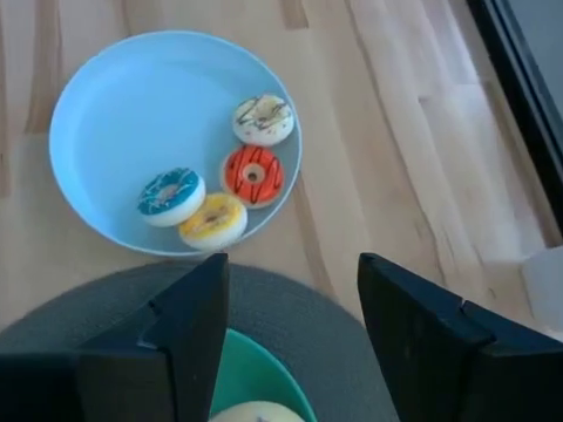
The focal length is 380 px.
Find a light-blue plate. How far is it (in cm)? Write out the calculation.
Location: (116, 117)
Edges: (48, 144), (302, 144)
Apparent span = 302 − 48 = 254 px
Actual span ≈ 18.8 cm
Distance from the camera = focal length × actual span ÷ apparent span = 380 × 18.8 ÷ 254 = 28.1 cm
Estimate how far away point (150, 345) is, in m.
0.059
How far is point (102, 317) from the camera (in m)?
0.262
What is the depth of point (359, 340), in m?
0.287
